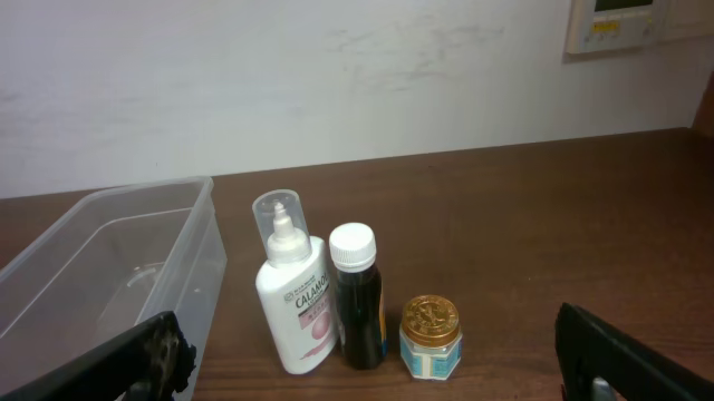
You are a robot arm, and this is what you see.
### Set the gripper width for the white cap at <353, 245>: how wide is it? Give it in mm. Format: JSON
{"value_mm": 28}

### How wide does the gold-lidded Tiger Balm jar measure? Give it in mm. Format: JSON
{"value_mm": 42}

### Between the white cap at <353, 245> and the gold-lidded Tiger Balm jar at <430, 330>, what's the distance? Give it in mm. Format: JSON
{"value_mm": 77}

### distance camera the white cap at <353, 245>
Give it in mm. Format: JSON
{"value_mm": 228}

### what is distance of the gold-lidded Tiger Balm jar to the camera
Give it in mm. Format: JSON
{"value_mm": 238}

